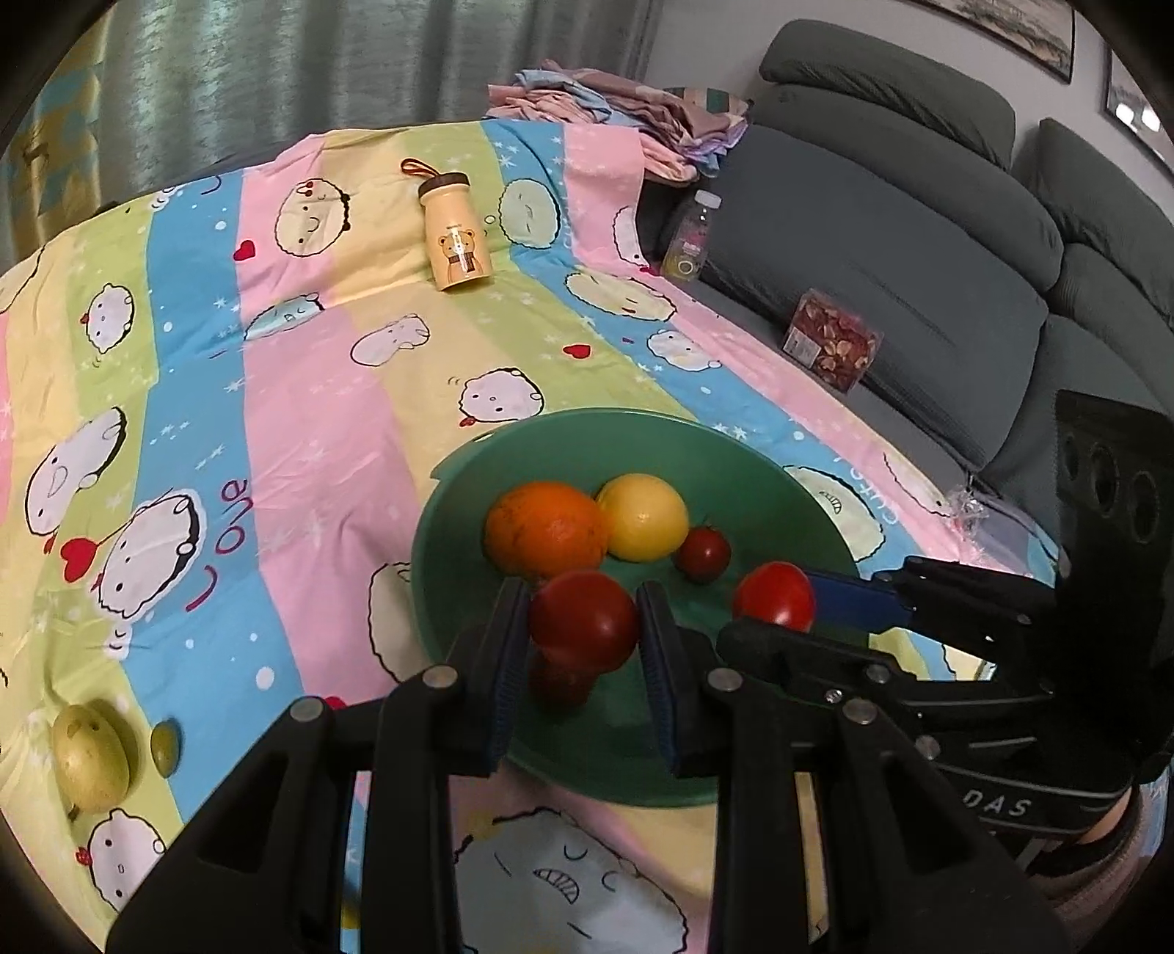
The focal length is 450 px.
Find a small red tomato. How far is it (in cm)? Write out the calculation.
Location: (704, 553)
Endpoints: (689, 580), (719, 530)
Size in pixels = √((719 − 689)² + (580 − 530)²) = 58 px
True size ≈ 3.5 cm
Depth = focal length × true size / size in pixels = 450 × 3.5 / 58 = 27.2 cm
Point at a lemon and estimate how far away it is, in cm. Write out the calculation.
Location: (644, 515)
Endpoints: (633, 474), (655, 560)
Size in pixels = √((655 − 633)² + (560 − 474)²) = 89 px
True size ≈ 5.2 cm
Depth = focal length × true size / size in pixels = 450 × 5.2 / 89 = 26.3 cm
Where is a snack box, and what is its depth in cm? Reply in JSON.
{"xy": [833, 344], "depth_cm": 51.9}
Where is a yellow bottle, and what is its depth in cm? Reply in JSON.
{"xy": [456, 239], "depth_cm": 43.4}
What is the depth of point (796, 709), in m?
0.07
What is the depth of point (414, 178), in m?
0.43
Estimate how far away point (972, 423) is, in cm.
47.0
